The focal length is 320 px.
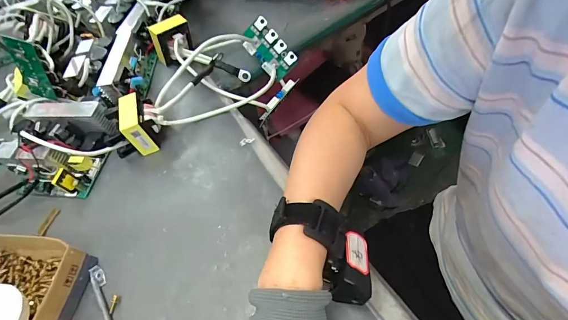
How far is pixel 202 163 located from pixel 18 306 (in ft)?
0.77

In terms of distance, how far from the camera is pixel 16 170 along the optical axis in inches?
17.13

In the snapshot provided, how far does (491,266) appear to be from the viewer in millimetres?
312

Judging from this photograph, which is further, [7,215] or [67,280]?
[7,215]

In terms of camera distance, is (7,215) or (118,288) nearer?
(118,288)

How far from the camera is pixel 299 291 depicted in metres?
0.22

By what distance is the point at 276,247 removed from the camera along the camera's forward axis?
0.832 ft

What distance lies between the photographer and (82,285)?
0.35m

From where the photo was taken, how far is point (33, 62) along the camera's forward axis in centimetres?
43.0

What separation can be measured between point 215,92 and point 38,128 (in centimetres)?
24.1

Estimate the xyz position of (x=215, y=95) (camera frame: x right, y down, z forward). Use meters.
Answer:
(-0.105, -0.099, 0.489)

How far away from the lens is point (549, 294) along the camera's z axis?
232mm

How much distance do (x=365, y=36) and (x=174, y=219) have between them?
30.61 inches

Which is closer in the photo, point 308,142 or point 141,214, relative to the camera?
point 308,142

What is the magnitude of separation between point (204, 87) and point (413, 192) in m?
0.89

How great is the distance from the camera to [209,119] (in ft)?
1.52

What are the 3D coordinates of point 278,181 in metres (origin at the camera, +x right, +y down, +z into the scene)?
(-0.006, 0.025, 0.385)

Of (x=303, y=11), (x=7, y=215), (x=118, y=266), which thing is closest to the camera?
(x=118, y=266)

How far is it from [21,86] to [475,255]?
0.67 meters

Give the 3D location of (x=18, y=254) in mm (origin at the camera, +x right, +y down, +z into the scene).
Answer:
(-311, 110, 377)

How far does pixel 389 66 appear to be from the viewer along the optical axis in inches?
10.89

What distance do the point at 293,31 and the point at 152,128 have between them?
289 mm

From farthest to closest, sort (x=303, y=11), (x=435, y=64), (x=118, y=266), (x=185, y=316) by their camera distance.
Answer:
(x=303, y=11)
(x=118, y=266)
(x=185, y=316)
(x=435, y=64)
